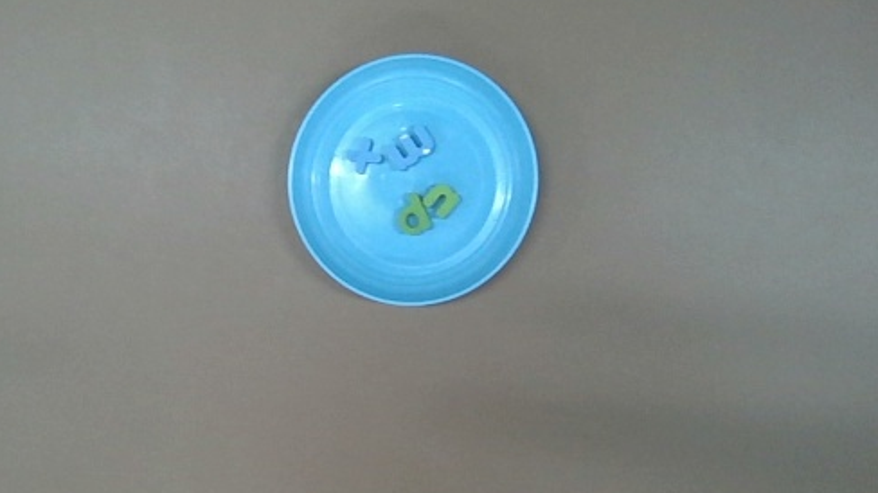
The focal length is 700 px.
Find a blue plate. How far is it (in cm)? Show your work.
Position in the image: (479, 146)
Opposite edges: (413, 54), (413, 306)
Size in pixels = 306 - 54 = 252 px
Physical size: about 20.0 cm
Distance = focal length * physical size / size in pixels = 700 * 20.0 / 252 = 55.6 cm
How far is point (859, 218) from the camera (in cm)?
56.0
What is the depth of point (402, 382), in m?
0.610
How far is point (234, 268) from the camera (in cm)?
60.6
